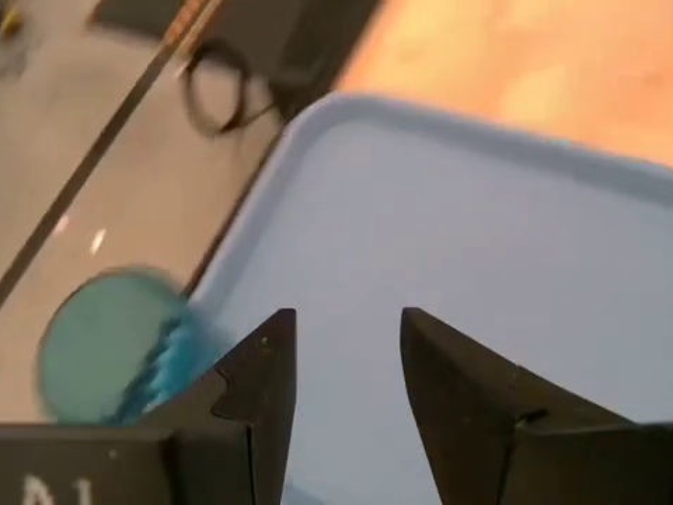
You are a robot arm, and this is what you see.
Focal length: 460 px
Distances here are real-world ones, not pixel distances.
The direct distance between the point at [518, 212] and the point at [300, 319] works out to 8 in.
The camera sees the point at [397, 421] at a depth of 13 in.
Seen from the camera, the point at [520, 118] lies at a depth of 16 in.
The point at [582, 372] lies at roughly 13 in from the camera.
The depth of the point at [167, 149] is 62 in.
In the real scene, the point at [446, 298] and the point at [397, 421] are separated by 4 in, point to point.
